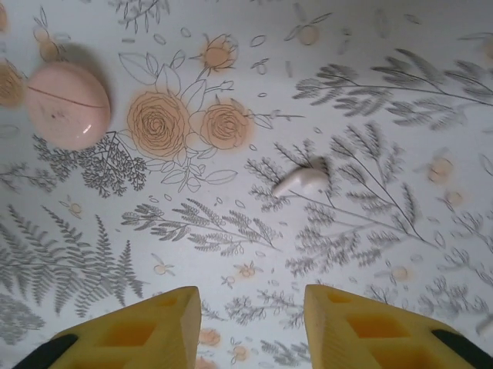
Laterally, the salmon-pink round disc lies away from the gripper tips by 3.9 in left.
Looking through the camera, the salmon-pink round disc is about 6.4 in away.
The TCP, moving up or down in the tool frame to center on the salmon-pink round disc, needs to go 1.7 in up.
